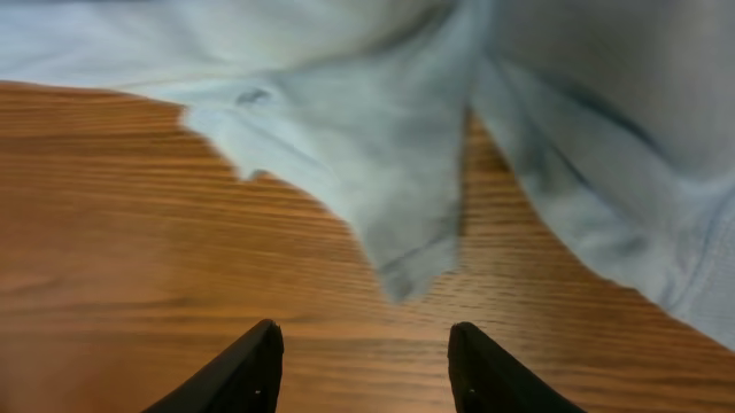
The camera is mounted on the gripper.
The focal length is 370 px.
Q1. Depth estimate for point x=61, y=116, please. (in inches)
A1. about 7.5 in

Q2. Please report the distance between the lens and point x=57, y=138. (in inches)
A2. about 7.7 in

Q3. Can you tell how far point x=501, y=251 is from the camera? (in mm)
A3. about 143 mm

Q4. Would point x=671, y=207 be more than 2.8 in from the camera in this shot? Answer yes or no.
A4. yes

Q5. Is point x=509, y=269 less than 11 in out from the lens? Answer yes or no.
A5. yes

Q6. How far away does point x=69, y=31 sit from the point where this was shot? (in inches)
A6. about 6.7 in

